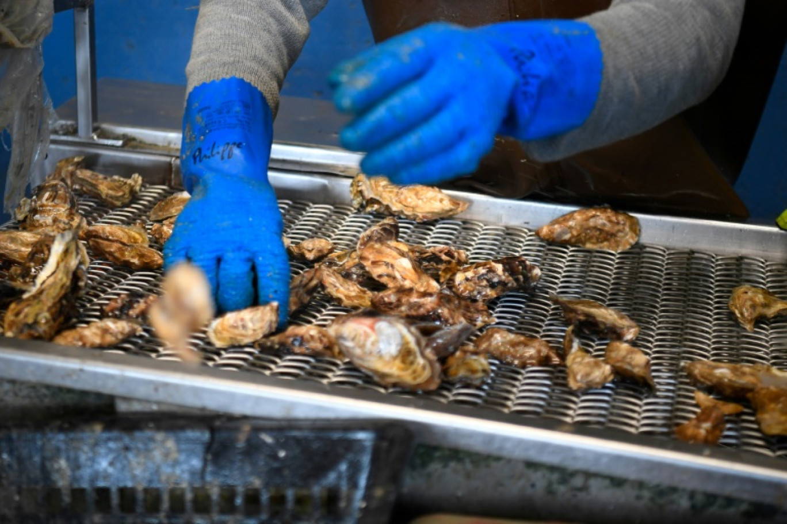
**Question:** I need the width of the oyster located at <387, 351>.
**Answer:** Roughly 53 mm.

**Question:** How long is the oyster on conveyor located at <403, 199>, as best you can tell?
**Answer:** Roughly 130 mm.

**Question:** Ignore everything else; how wide is the blue rubber glove located at <463, 93>?
**Answer:** Roughly 115 mm.

**Question:** Could you tell me how long the oyster located at <387, 351> is in the real world?
**Answer:** Roughly 100 mm.

**Question:** If I'm looking through this camera, how far away is the blue rubber glove located at <463, 93>?
**Answer:** Roughly 957 mm.

**Question:** Can you tell how far the oyster on conveyor located at <403, 199> is from the camera?
**Answer:** Roughly 1368 mm.

